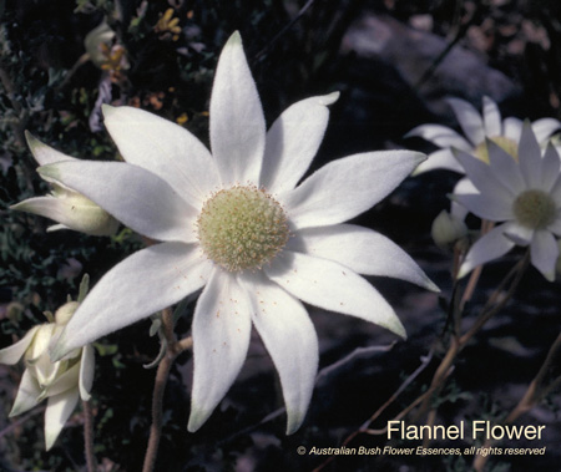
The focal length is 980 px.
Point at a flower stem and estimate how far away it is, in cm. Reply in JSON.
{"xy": [474, 329], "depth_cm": 20.8}
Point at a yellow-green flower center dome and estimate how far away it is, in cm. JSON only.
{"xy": [242, 228], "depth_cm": 17.4}
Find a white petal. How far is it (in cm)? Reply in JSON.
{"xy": [217, 344], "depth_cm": 15.7}
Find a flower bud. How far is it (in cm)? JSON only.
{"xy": [66, 201], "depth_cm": 15.8}
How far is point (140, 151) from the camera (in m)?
0.16
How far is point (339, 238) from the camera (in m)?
0.17
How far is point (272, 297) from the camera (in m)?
0.17
